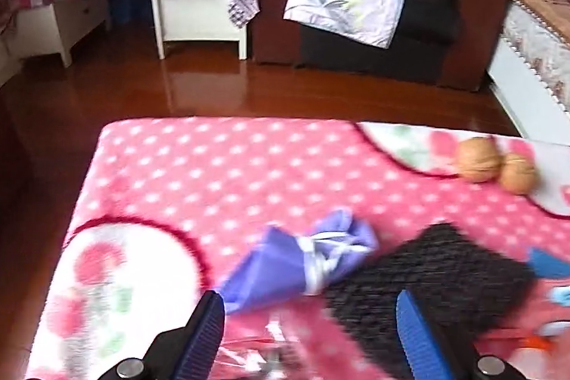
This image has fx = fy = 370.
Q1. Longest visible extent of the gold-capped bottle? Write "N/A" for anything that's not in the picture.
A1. N/A

